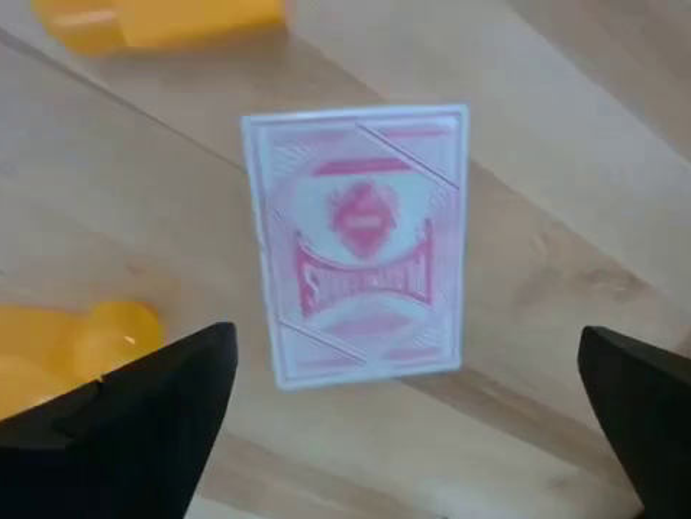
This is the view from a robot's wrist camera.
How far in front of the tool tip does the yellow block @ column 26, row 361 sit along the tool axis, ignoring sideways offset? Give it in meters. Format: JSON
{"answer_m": 0.022}
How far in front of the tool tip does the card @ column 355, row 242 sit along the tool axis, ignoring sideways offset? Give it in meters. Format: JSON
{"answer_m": 0.044}
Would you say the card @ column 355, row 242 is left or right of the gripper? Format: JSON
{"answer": "left"}
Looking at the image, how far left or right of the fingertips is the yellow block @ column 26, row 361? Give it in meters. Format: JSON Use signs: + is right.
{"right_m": -0.110}
